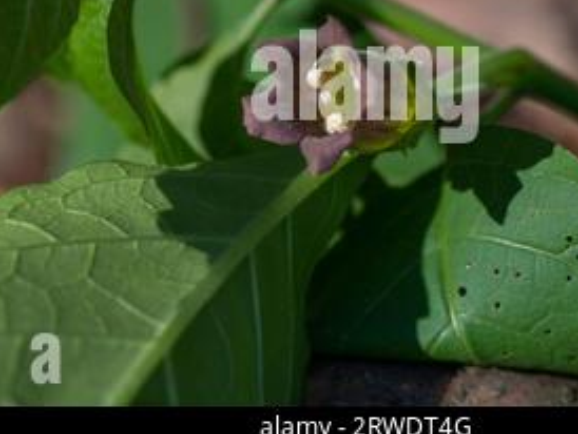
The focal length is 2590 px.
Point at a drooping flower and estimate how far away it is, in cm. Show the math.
Location: (323, 102)
Endpoints: (317, 30), (336, 161)
Apparent size = sqrt((336 - 317)**2 + (161 - 30)**2) = 132 px
Physical size ~ 2.0 cm
Depth = focal length * physical size / apparent size = 2590 * 2.0 / 132 = 39.2 cm
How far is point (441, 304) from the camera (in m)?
0.404
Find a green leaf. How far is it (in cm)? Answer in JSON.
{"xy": [511, 272], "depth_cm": 39.8}
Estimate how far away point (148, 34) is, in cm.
54.3
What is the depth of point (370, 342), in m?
0.410
